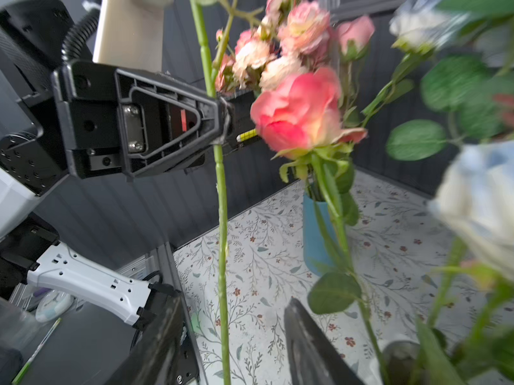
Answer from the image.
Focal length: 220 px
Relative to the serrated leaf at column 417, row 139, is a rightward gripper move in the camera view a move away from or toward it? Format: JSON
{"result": "toward"}
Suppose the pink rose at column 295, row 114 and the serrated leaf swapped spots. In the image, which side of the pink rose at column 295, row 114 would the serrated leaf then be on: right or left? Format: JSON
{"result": "left"}
